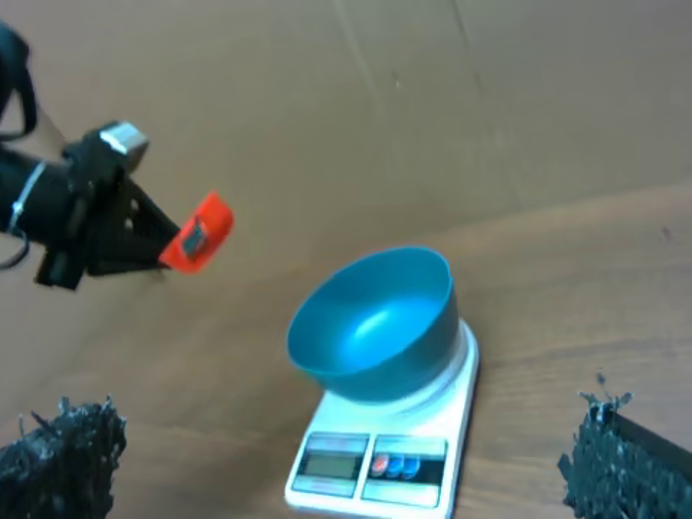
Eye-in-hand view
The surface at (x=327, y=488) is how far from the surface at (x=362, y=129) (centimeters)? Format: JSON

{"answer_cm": 46.5}

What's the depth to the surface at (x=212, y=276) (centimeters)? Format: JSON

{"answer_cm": 97.3}

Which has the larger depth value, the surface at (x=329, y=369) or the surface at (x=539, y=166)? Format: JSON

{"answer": "surface at (x=539, y=166)"}

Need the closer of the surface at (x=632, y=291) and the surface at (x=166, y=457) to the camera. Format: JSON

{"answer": "surface at (x=632, y=291)"}

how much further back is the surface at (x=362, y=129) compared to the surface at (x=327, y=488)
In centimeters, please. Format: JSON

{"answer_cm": 27.1}

